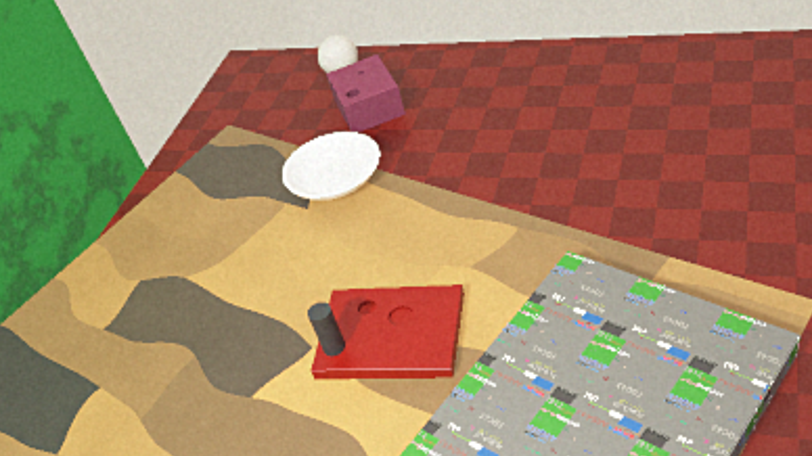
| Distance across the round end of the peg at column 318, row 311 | 1.6 centimeters |
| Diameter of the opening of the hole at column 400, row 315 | 1.8 centimeters |
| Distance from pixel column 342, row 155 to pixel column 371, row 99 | 5.9 centimeters |
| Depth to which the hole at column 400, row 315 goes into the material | 0.3 centimeters |
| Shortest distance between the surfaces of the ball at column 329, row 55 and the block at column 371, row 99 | 2.2 centimeters |
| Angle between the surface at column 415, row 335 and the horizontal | 1 deg |
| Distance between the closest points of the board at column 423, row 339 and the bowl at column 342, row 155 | 10.0 centimeters |
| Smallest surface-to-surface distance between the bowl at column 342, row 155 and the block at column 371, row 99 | 2.1 centimeters |
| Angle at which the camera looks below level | 41 deg |
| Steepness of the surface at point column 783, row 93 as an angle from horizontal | 0 deg |
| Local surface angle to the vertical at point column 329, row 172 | 89 deg |
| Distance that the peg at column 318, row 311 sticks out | 3.8 centimeters |
